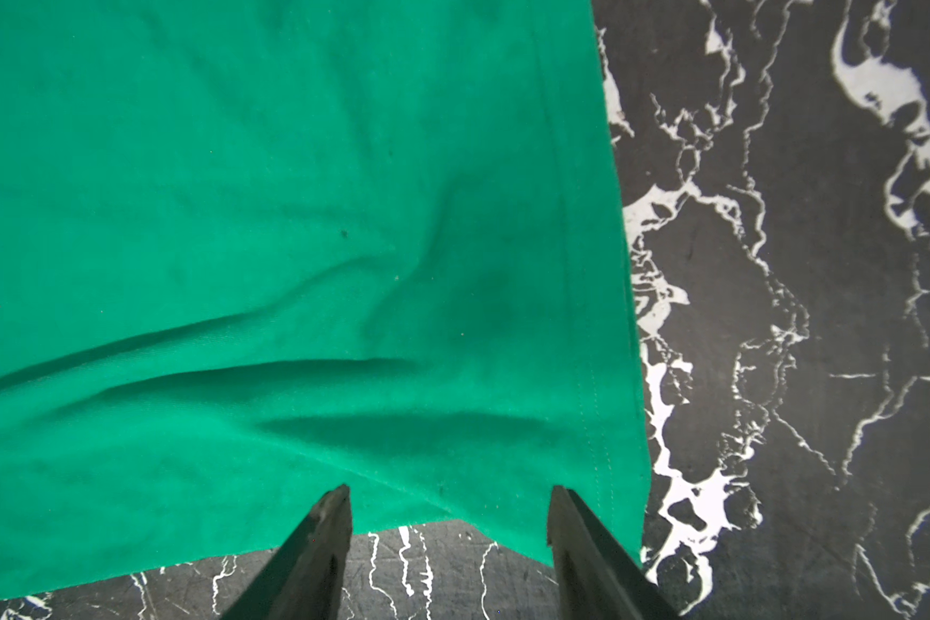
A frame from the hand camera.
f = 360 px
Q1. Calculate the gripper-frame translation, excluding approach, that aligns the gripper with the green cloth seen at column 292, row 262.
(A) left: 2.5 inches, up: 1.5 inches (B) left: 2.5 inches, down: 1.5 inches (C) right: 2.5 inches, down: 1.5 inches (D) right: 2.5 inches, up: 1.5 inches
A1. A

Q2. For this image, determine the depth of the green cloth.
(A) 5.7 inches (B) 11.1 inches
A2. A

